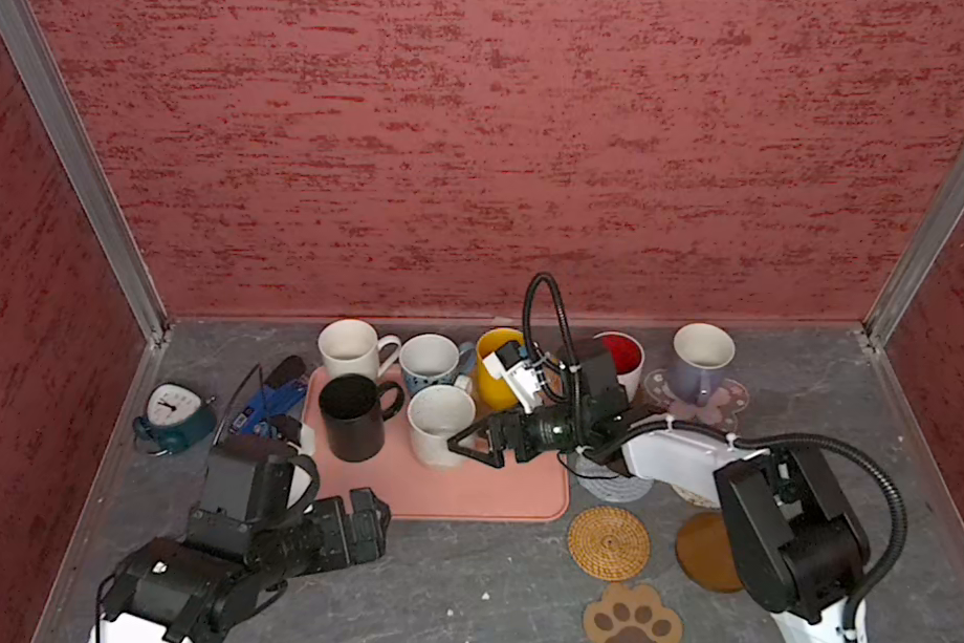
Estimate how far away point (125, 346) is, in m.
1.207
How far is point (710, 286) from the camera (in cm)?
121.0
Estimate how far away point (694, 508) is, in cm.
102.5
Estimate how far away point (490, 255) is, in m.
1.160
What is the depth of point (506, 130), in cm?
99.1
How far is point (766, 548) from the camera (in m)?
0.606
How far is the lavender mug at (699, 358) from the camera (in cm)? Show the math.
Physical size: about 12.2 cm
Edges: (688, 397), (710, 320)
Size in pixels = sqrt((710 - 688)^2 + (397 - 320)^2) = 80 px
Focal length: about 760 px
Distance = focal length * physical size / size in pixels = 760 * 12.2 / 80 = 115.9 cm
